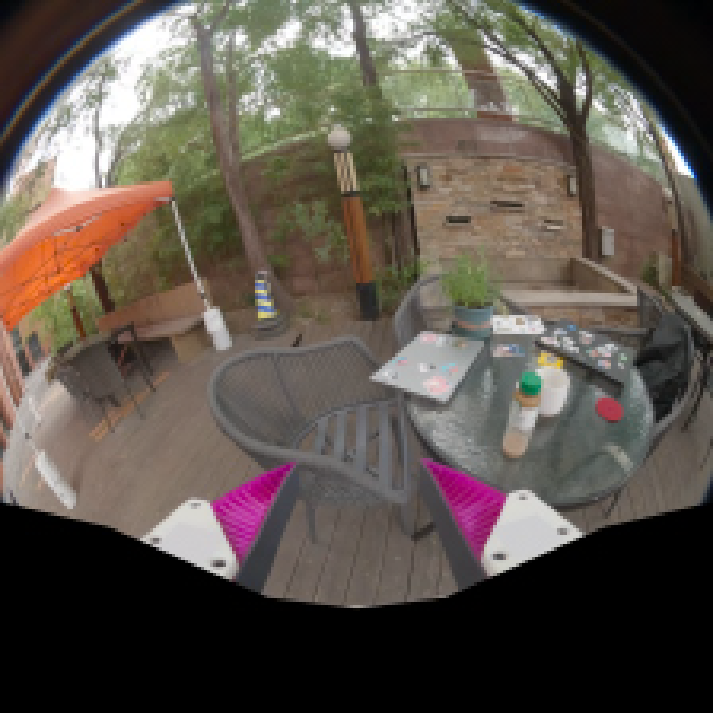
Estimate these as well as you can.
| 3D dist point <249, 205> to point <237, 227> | 0.33 m. |
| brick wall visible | Yes. |
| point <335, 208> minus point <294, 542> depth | 1.82 m. |
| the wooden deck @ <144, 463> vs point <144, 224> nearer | The wooden deck @ <144, 463>. |
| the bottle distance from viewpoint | 0.40 m. |
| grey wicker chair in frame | Yes. |
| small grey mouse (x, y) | No small grey mouse visible. |
